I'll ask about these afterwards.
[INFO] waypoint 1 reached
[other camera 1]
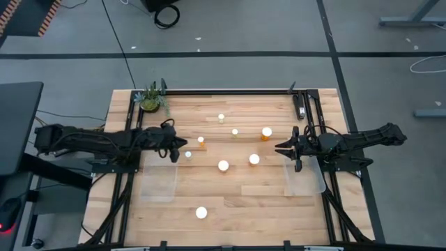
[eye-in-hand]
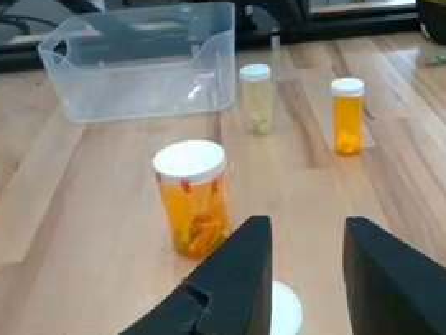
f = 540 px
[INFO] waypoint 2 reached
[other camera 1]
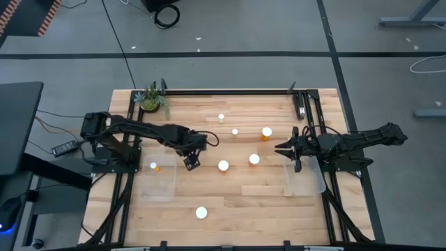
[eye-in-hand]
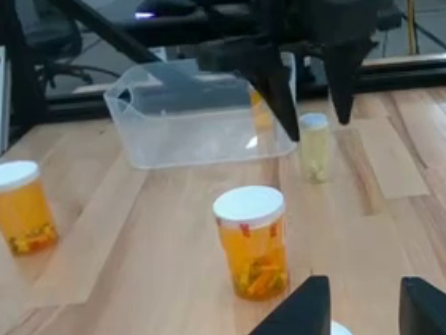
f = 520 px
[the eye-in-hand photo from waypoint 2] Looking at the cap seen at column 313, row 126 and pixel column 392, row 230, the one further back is the cap seen at column 313, row 126.
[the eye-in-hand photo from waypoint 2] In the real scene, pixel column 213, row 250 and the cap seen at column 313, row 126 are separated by 15.3cm, point to point.
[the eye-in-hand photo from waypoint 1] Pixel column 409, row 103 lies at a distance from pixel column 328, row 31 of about 23.6cm.
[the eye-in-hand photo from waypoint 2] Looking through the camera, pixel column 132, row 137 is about 56.7cm away.
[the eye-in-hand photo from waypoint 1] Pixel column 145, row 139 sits 51.5cm from the camera.
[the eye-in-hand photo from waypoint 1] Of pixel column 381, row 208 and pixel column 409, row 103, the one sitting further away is pixel column 409, row 103.
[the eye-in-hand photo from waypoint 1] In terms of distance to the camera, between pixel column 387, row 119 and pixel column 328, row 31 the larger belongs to pixel column 328, row 31.
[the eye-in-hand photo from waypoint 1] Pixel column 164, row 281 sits 34.1cm from the camera.
